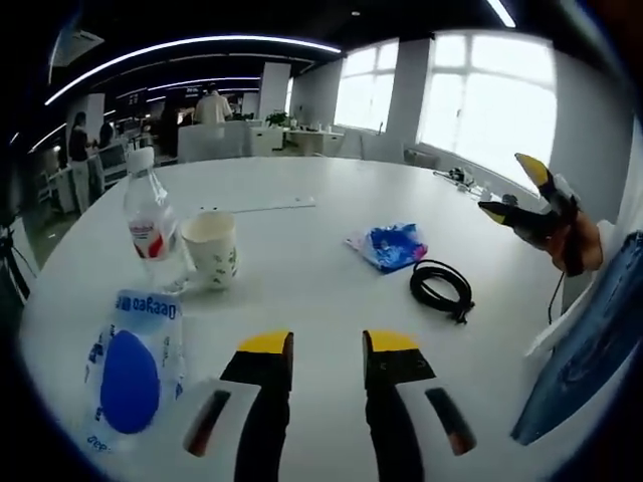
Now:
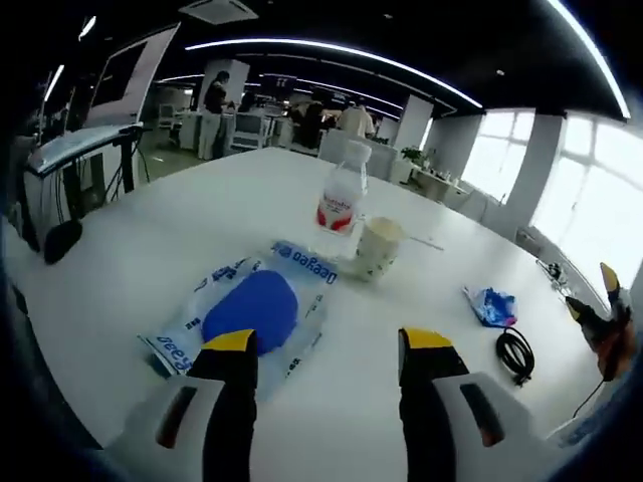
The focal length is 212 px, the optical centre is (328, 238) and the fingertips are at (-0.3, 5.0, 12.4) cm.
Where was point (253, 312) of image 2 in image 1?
[124, 384]
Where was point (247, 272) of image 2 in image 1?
[107, 342]
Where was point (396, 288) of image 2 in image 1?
[262, 279]
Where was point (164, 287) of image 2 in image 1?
out of view
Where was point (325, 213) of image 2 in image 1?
[137, 244]
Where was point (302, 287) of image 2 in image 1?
[151, 336]
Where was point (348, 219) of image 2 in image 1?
[159, 239]
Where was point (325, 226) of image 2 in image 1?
[145, 257]
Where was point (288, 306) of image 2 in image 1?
[147, 364]
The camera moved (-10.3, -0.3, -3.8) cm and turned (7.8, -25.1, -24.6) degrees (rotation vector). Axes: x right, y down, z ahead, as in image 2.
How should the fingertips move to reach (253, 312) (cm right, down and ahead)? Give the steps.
Same point in image 1: (124, 384)
Lens distortion: too large to triangulate
Depth by eye ~ 18.5 cm
Right of the camera ~ -7.1 cm
Down from the camera ~ 7.1 cm
From the fingertips = (right, down, depth) - fingertips = (-7.1, 7.1, 18.5) - (-0.3, 5.0, 12.4) = (-6.8, 2.1, 6.1) cm
Would closing now pinch that exact spot? no
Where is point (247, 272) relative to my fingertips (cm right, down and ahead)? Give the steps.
Same point in image 1: (107, 342)
Lens distortion: too large to triangulate
Depth by eye ~ 23.0 cm
Right of the camera ~ -9.3 cm
Down from the camera ~ 3.9 cm
From the fingertips = (right, down, depth) - fingertips = (-9.3, 3.9, 23.0) - (-0.3, 5.0, 12.4) = (-9.0, -1.1, 10.6) cm
Would closing now pinch that exact spot? no
